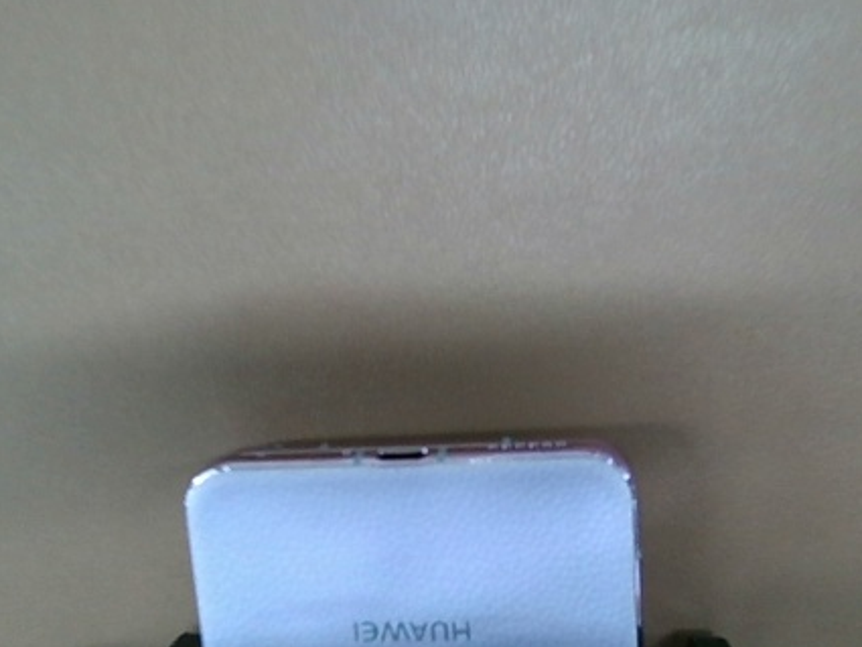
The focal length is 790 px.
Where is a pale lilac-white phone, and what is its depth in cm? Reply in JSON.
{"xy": [420, 611], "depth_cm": 12.8}
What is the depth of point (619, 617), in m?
0.127
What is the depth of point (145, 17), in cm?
12.9
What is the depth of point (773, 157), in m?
0.131
